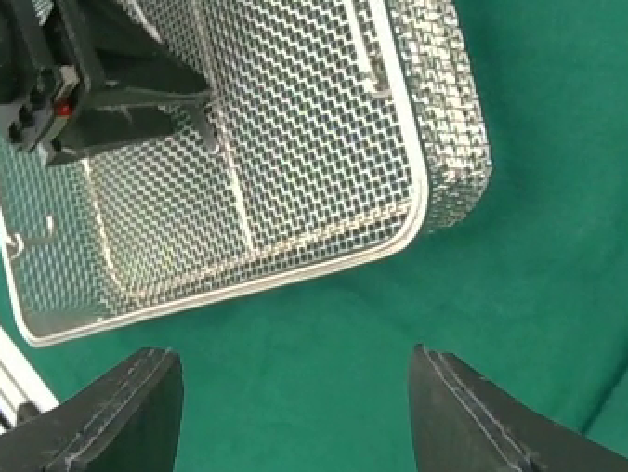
Question: Answer this for the image: the point at [309, 363] closer to the camera than the point at [530, 305]?
Answer: no

Question: The point at [45, 294] vs the point at [2, 54], which is nearer the lens? Answer in a sentence.
Answer: The point at [2, 54] is closest.

Question: I'd like the distance from the camera to the point at [491, 467]. [meters] Answer in a sentence.
Answer: I'd estimate 0.087 metres.

